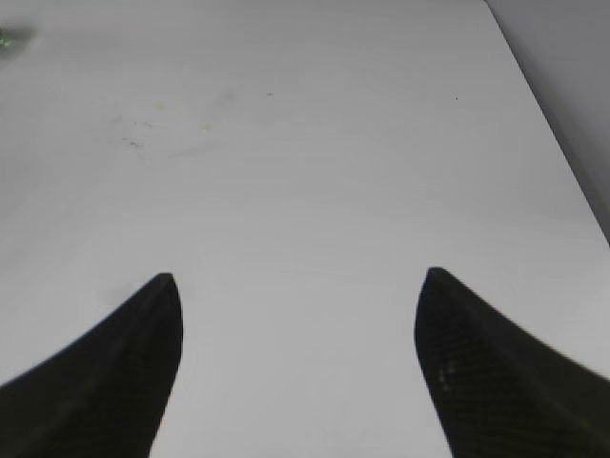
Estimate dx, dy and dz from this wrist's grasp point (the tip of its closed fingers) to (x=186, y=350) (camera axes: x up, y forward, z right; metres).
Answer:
(-0.064, 0.182, -0.077)

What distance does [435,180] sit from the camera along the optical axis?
1.304ft

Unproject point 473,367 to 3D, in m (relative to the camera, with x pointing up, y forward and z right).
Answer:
(-0.030, 0.090, 0.032)

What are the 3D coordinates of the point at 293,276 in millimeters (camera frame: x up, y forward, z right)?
(-47, 338, -10)

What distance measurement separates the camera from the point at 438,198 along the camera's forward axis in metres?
0.385

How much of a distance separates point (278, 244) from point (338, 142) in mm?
123

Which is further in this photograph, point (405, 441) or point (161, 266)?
point (161, 266)

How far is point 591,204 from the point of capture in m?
0.484

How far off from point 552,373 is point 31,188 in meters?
0.408

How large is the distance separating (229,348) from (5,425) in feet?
0.821

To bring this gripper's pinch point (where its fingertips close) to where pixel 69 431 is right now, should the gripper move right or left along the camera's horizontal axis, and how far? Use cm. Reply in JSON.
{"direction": "left", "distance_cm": 3.1}

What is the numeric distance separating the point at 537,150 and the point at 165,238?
329 millimetres

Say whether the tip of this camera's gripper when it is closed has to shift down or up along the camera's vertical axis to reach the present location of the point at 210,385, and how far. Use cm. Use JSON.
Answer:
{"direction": "down", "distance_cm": 8.2}

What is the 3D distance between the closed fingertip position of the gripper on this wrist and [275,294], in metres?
0.211

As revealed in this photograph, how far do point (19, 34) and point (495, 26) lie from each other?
1.772 ft

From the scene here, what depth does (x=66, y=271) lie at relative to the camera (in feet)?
1.106

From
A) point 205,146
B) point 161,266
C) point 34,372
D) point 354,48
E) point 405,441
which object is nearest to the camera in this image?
point 34,372

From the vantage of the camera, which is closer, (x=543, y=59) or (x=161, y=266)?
(x=161, y=266)

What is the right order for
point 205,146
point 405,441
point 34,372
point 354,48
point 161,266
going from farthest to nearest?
point 354,48, point 205,146, point 161,266, point 405,441, point 34,372

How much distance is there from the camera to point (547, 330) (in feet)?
1.041

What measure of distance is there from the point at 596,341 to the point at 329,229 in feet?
0.642

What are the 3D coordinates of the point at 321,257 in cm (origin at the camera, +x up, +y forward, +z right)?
(-3.4, 34.9, 1.1)

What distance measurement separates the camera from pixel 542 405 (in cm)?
6.6

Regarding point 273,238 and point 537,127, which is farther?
point 537,127

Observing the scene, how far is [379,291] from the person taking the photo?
1.090ft

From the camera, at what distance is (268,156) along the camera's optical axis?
0.411m

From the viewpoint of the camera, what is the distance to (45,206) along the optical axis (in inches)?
14.67
